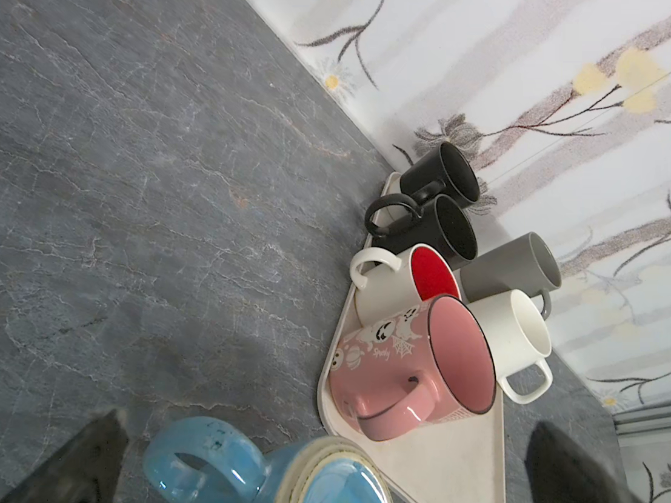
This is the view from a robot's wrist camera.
Q: Which side of the black mug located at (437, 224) do I nudge, right or left, so it ends up farther from the middle of the image? Answer in JSON.
A: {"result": "left"}
Q: Would you agree or disagree that, from the camera's view, the blue handle is not on the gripper's right? Answer in JSON.
A: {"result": "agree"}
Q: Flicking between left and right images of a stereo camera here, which would appear to jump less: the black mug or the blue handle? Answer in JSON.
A: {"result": "the black mug"}
Q: A stop to keep the blue handle from being shoved away by the gripper should go on which side of the blue handle, right or left, in the camera's view? Answer in JSON.
A: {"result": "left"}
Q: To get rid of the black mug with a single half-width crop, which side should I cut away, right or left? Answer in JSON.
A: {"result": "right"}
Q: Pulled directly away from the camera, would the black mug lead the way ahead of the blue handle? Answer in JSON.
A: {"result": "yes"}
